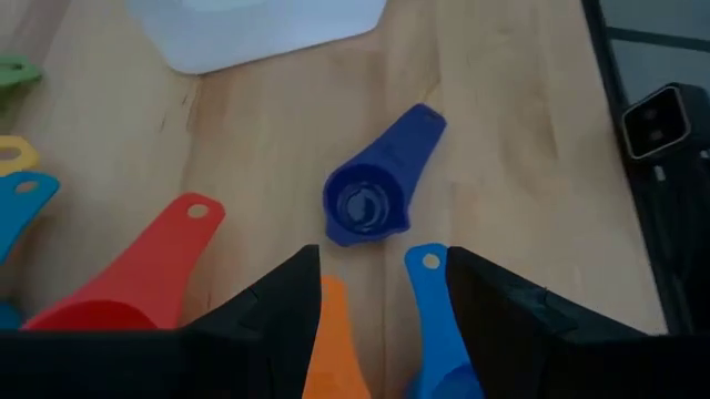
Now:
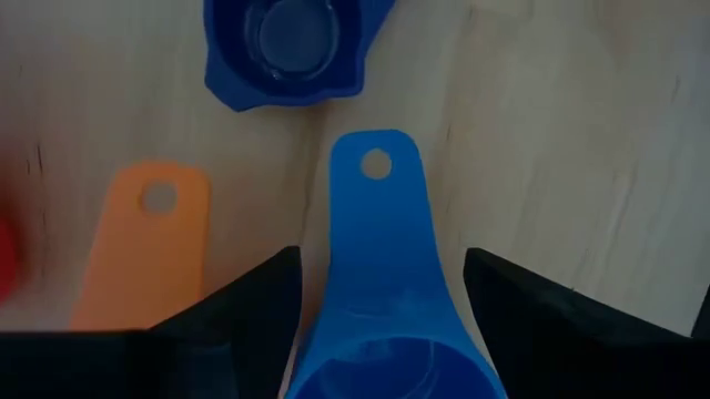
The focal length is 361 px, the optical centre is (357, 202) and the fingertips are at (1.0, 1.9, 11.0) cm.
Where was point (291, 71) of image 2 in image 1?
[365, 224]
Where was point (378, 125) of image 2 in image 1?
[427, 241]
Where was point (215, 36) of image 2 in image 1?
[328, 206]
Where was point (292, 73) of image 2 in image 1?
[366, 225]
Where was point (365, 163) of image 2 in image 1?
[425, 261]
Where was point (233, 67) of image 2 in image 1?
[338, 222]
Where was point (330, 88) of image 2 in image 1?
[392, 228]
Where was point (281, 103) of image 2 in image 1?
[367, 240]
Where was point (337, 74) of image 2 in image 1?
[394, 221]
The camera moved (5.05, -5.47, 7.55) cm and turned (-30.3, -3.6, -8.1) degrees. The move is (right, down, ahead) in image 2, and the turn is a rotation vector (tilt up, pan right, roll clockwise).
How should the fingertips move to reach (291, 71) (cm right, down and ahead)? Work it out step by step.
In image 1: (365, 224)
Lens distortion: small
Without the rotation = (365, 224) rotated by (30.3, 3.6, 8.1) degrees = (402, 23)
Disparity in x = 402 - 291 = 111 px
Pixels from centre = 402 - 357 = 45 px
Depth = (focal length * move right - pixels from centre * move ahead) / disparity = (361 * 5.05 - 45 * 7.55) / 111 = (1823.05 - 339.75) / 111 = 1483.3 / 111 = 13.4 cm
Right of the camera = (x - centre x) * depth / focal length = (291 - 357) * 13.4 / 361 = -2.4 cm
Down from the camera = (y - centre y) * depth / focal length = (71 - 202) * 13.4 / 361 = -4.9 cm
From the fingertips = (right, down, depth) - fingertips = (-2.4, -4.9, 13.4) - (1.0, 1.9, 11.0) = (-3.4, -6.8, 2.4) cm
Between the fingers? no
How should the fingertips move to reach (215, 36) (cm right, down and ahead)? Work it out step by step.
In image 1: (328, 206)
Lens distortion: small
Without the rotation = (328, 206) rotated by (30.3, 3.6, 8.1) degrees = (363, -6)
Disparity in x = 363 - 215 = 148 px
Pixels from centre = 363 - 357 = 6 px
Depth = (focal length * move right - pixels from centre * move ahead) / disparity = (361 * 5.05 - 6 * 7.55) / 148 = (1823.05 - 45.3) / 148 = 1777.75 / 148 = 12.0 cm
Right of the camera = (x - centre x) * depth / focal length = (215 - 357) * 12.0 / 361 = -4.7 cm
Down from the camera = (y - centre y) * depth / focal length = (36 - 202) * 12.0 / 361 = -5.5 cm
From the fingertips = (right, down, depth) - fingertips = (-4.7, -5.5, 12.0) - (1.0, 1.9, 11.0) = (-5.7, -7.4, 1.0) cm
Between the fingers? no
